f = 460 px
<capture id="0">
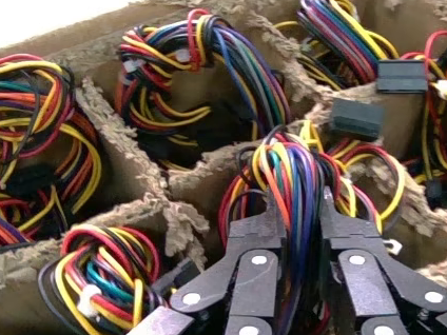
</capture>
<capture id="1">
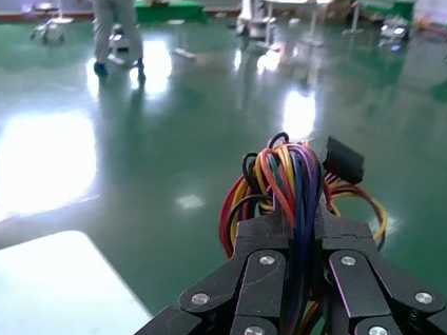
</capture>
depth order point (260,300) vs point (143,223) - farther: point (143,223)
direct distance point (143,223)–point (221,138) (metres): 1.221
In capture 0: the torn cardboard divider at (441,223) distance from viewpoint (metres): 0.178
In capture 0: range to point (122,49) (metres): 0.206
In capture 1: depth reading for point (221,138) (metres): 3.436
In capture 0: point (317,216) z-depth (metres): 0.138
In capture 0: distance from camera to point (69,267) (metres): 0.139
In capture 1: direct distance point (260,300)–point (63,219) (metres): 2.451
